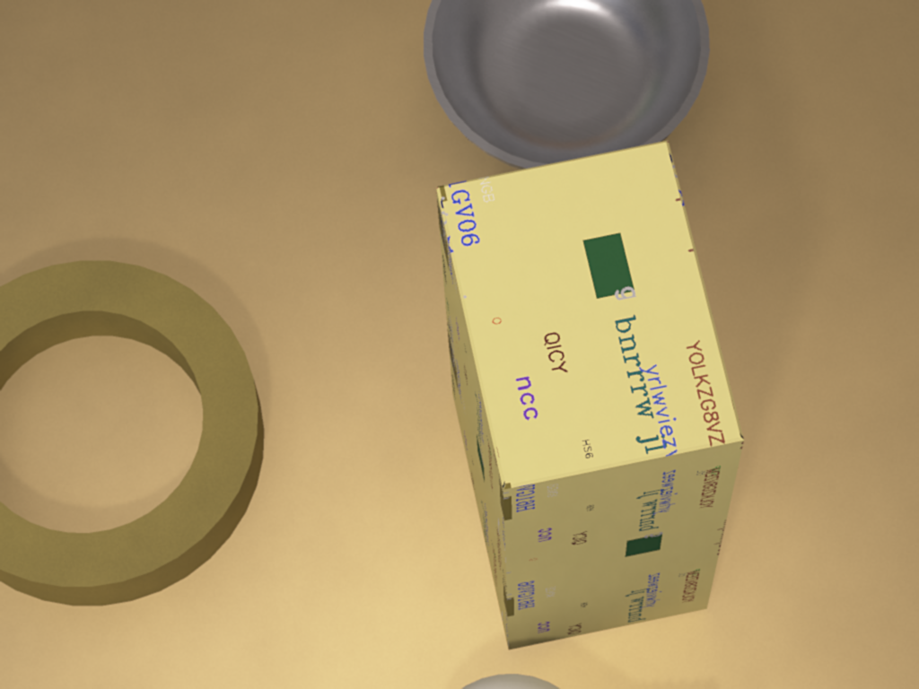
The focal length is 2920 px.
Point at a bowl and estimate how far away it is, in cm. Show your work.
Pixel: (564, 73)
Edge pixels: (431, 84), (701, 84)
Size in the image = 701 − 431 = 270 px
Physical size ≈ 9.0 cm
Depth = focal length × physical size ÷ size in the image = 2920 × 9.0 ÷ 270 = 97.3 cm
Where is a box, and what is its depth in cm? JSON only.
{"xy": [588, 391], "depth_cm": 78.3}
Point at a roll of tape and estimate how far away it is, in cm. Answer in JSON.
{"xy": [215, 465], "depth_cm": 94.1}
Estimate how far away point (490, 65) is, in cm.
100.8
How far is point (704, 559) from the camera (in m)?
0.89
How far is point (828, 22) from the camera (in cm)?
101.5
